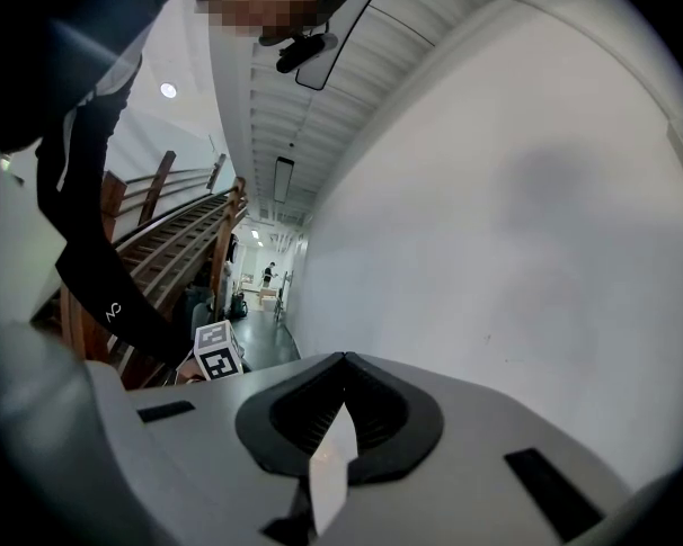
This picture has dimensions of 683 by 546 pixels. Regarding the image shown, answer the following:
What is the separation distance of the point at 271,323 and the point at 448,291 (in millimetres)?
3533

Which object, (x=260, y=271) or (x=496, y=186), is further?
(x=260, y=271)

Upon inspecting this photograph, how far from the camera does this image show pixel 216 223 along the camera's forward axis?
5.614 feet

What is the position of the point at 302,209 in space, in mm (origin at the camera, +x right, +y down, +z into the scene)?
(-775, -1251, 3225)

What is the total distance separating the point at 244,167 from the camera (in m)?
1.878

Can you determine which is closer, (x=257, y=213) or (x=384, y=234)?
(x=384, y=234)

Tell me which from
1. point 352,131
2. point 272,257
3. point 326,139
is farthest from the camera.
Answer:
point 272,257

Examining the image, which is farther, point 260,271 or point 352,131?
point 260,271

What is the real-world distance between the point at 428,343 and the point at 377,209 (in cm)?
68.1

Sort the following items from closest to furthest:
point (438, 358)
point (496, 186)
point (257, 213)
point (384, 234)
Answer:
point (496, 186)
point (438, 358)
point (384, 234)
point (257, 213)

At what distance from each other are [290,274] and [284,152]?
232.1cm

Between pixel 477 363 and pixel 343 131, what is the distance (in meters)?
1.947

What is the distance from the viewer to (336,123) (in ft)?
4.224

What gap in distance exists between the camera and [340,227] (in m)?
1.333

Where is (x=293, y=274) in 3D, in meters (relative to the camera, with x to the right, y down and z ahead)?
(-0.949, 0.022, 3.308)

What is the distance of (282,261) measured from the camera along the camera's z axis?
163.19 inches

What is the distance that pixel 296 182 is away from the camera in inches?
99.45

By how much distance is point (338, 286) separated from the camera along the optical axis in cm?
118.1

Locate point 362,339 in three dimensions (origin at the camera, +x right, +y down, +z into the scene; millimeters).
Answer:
(100, 324, 790)

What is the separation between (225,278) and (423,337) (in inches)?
112.85

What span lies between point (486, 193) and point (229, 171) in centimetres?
581.2

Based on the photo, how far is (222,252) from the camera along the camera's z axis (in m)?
2.037

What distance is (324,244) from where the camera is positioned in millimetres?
1729
